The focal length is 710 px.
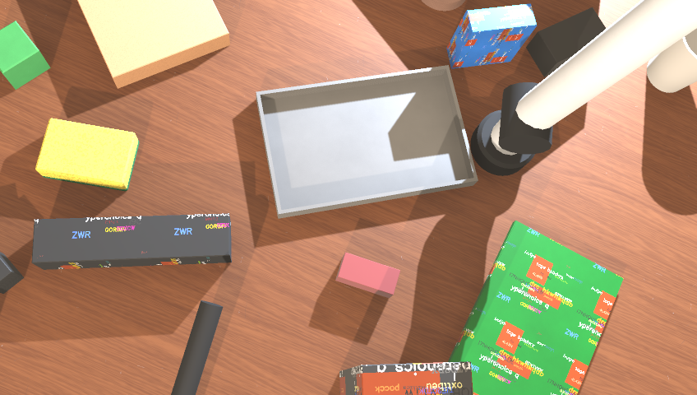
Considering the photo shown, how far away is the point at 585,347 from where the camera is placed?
757 millimetres

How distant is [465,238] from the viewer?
0.786m

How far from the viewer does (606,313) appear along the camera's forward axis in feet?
2.527

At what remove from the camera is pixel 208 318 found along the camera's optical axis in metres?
0.659

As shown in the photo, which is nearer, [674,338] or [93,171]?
[93,171]

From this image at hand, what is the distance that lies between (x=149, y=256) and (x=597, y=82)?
17.63 inches

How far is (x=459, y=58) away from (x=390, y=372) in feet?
1.308

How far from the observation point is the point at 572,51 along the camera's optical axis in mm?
819

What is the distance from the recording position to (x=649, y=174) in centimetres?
83.3

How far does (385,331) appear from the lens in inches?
29.45

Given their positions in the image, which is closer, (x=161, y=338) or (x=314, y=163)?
(x=161, y=338)

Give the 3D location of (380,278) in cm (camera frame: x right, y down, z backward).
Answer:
(3.4, 8.4, -73.6)

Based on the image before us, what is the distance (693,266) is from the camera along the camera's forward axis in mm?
809

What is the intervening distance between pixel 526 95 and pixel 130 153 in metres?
0.410

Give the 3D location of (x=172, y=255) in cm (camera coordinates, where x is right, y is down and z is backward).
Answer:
(-17.5, 5.8, -70.3)

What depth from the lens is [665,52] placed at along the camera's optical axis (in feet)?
2.686

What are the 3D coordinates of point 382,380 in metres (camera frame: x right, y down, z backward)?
(0.027, 0.147, -0.567)

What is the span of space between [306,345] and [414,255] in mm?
152

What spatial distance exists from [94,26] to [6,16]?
111 mm

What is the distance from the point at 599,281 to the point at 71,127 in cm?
59.1
